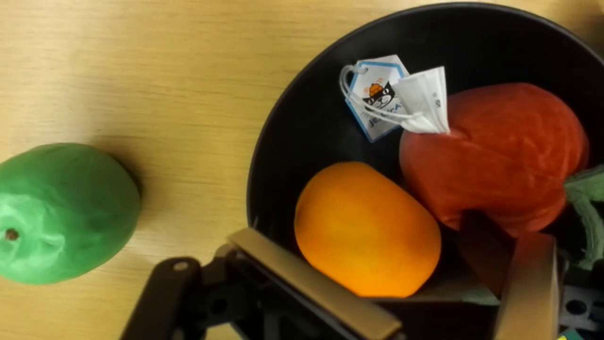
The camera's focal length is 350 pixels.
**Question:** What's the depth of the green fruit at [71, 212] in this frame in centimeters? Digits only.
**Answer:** 17.3

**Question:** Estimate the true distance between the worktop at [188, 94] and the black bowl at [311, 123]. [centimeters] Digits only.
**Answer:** 8.1

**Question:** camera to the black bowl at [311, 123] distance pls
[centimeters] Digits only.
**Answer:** 19.2

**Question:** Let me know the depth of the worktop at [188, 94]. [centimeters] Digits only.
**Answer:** 21.4

